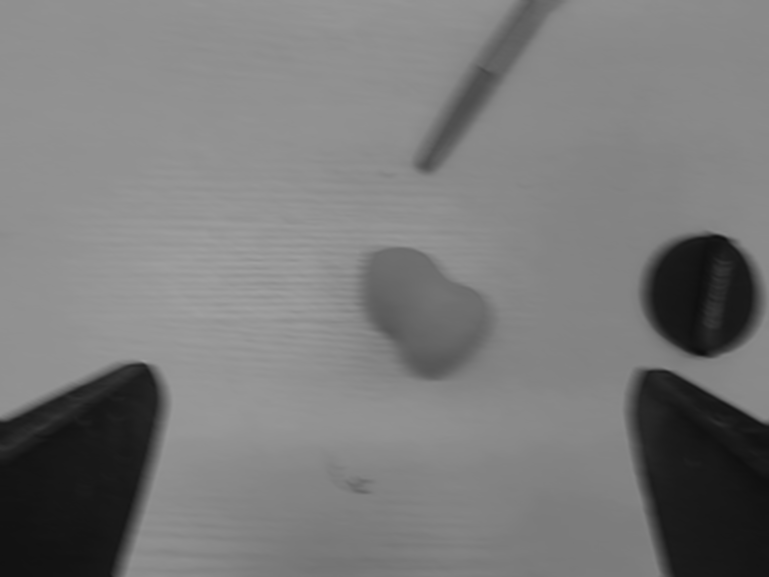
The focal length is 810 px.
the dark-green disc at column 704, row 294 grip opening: 5.0 centimetres
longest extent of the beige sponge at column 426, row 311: 5.7 centimetres
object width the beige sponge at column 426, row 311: 3.4 centimetres
